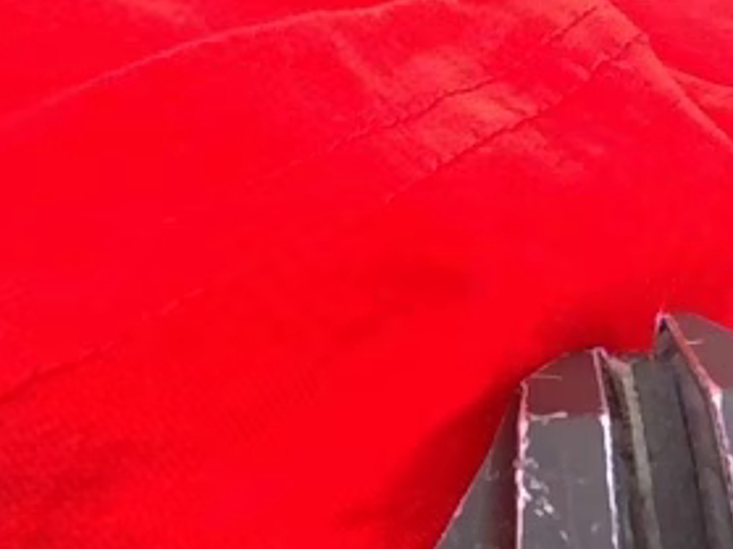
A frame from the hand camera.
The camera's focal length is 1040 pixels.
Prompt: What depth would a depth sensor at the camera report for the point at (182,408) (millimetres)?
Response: about 82 mm

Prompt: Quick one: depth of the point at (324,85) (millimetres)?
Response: about 100 mm

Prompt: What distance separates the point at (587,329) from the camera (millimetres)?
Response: about 95 mm

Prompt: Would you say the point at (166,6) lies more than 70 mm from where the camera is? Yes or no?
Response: yes

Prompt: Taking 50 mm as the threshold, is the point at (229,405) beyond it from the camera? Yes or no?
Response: yes

